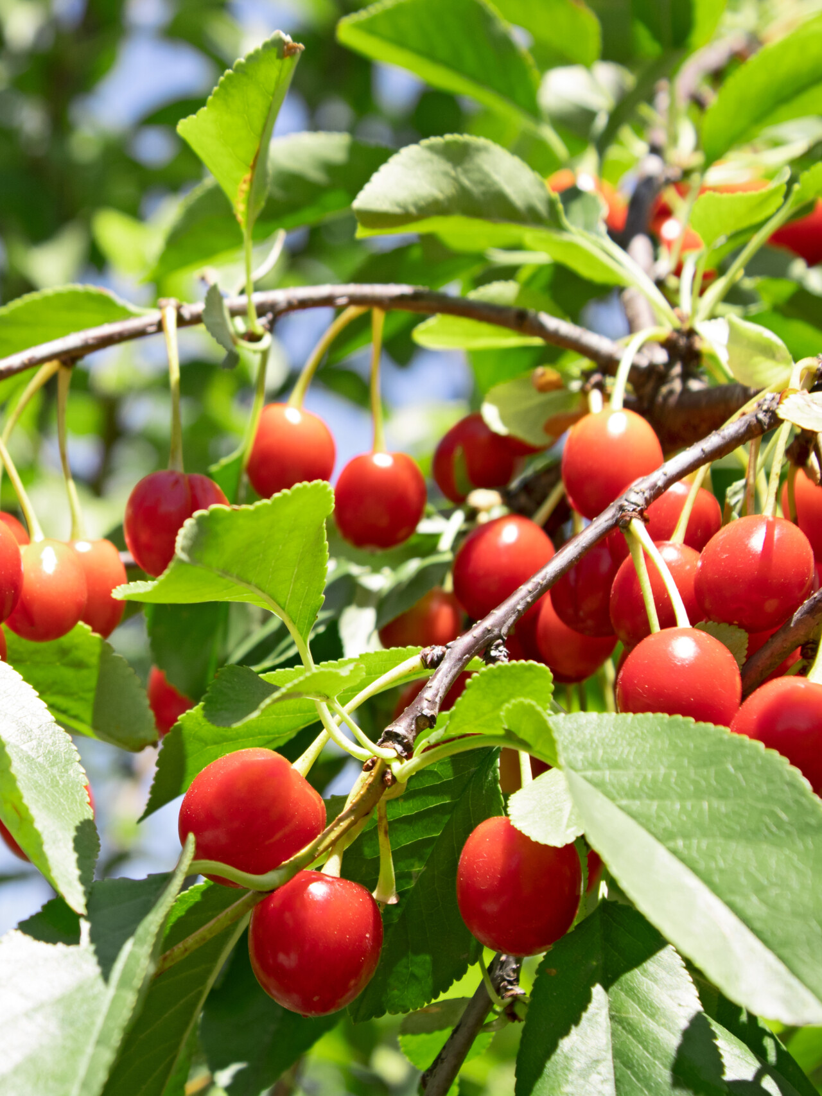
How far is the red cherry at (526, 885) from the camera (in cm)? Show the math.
Endpoints: (510, 818), (510, 955)
Physical size ≈ 2.1 cm
Apparent size = 955 - 818 = 137 px
Focal length ≈ 3990 px
Distance = focal length · physical size / apparent size = 3990 · 2.1 / 137 = 61.2 cm
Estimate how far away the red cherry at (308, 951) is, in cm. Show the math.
Endpoints: (314, 870), (314, 1016)
Physical size ≈ 2.3 cm
Apparent size = 1016 - 870 = 146 px
Distance = focal length · physical size / apparent size = 3990 · 2.3 / 146 = 62.9 cm
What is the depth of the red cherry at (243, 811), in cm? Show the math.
Endpoints: (195, 856), (300, 773)
Physical size ≈ 2.1 cm
Apparent size = √((300 - 195)² + (856 - 773)²) = 134 px
Distance = focal length · physical size / apparent size = 3990 · 2.1 / 134 = 62.5 cm
